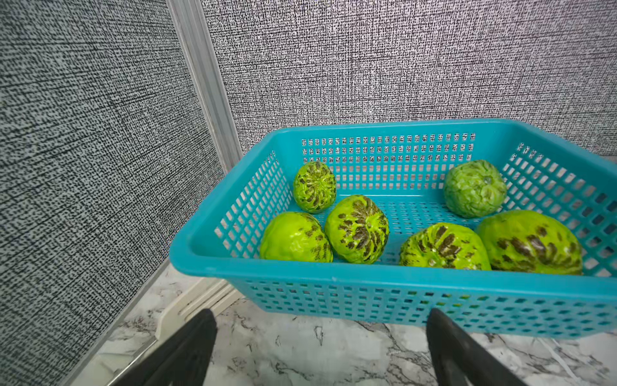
remaining fingertip advance to the bare custard apple at (316, 181)? (Unit: centimetres) Round it. Answer in a sentence.

Looking down the gripper's axis, the fingertips are behind the bare custard apple at (316, 181) by 21 cm.

Measure the sideways offset of the fruit at (356, 228) from the jaws. (Unit: centimetres) Round it. Answer in a sentence.

Relative to the jaws, the side-to-side position of the fruit at (356, 228) is 4 cm right.

By how much should the gripper move forward to bring its tips level with the fruit at (356, 228)? (Unit: centimetres) Round it. Answer in a sentence.

Depth-wise, along the approach, the fruit at (356, 228) lies in front of the fingers by 11 cm.

Along the approach axis only, how far from the fingertips to the netted custard apple at (294, 240)? (Unit: centimetres) Round it. Answer in a sentence.

For the fingertips to be even with the netted custard apple at (294, 240), the arm must advance 9 cm.

How far is the netted custard apple at (294, 240) laterally from where the fingertips are? (Unit: centimetres) Round it. Answer in a sentence.

The horizontal offset in the image from the tool tip to the netted custard apple at (294, 240) is 2 cm left.

